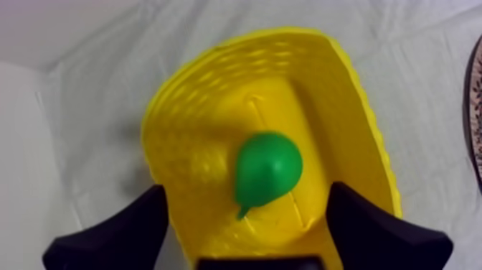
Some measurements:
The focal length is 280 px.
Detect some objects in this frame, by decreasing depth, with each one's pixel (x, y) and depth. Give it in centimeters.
yellow plastic basket: [300, 84], 31.7 cm
green toy pear: [269, 166], 28.0 cm
patterned round plate: [473, 113], 26.1 cm

